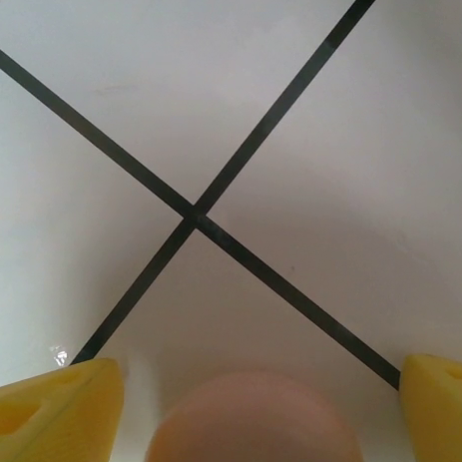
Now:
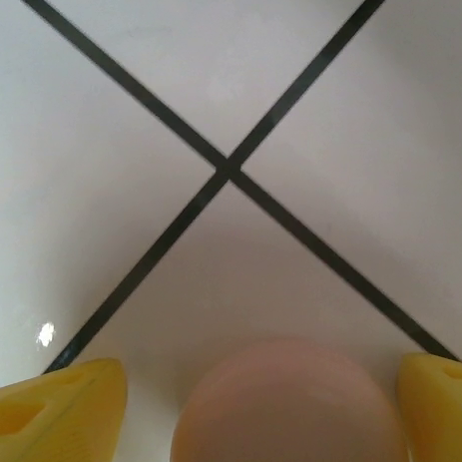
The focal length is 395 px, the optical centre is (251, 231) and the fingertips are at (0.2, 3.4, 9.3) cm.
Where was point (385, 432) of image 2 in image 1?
[340, 461]
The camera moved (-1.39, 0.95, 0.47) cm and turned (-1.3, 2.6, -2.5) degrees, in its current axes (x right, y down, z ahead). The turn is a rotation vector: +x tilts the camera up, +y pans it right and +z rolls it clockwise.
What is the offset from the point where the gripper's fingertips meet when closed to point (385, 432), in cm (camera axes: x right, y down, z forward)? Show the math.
Match in image 1: (340, 461)
Lens distortion: small
Corrected for the turn = (340, 461) rotated by (1.3, -2.6, 2.5) degrees = (311, 450)
Disparity in x = 311 - 385 = -74 px
Pixels from centre = 311 - 251 = 60 px
Depth = (focal length * move right - pixels from centre * move ahead) / disparity = (395 * (-1.39) - 60 * 0.47) / (-74) = (-549.05 - 28.2) / (-74) = -577.25 / (-74) = 7.8 cm
Right of the camera = (x - centre x) * depth / focal length = (385 - 251) * 7.8 / 395 = 2.6 cm
Down from the camera = (y - centre y) * depth / focal length = (432 - 231) * 7.8 / 395 = 4.0 cm
Offset = (right, down, depth) - fingertips = (2.6, 4.0, 7.8) - (0.2, 3.4, 9.3) = (2.4, 0.6, -1.5) cm
Is that point where the fingertips would close? maybe
